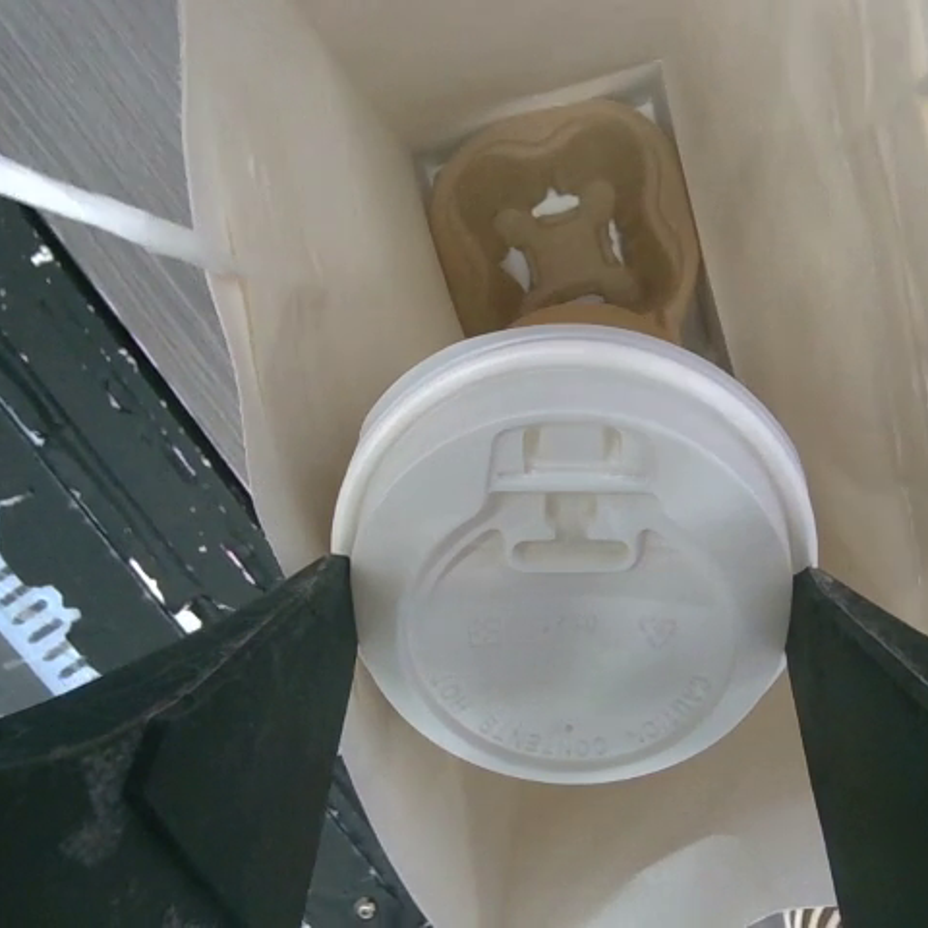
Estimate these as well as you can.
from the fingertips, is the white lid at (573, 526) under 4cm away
yes
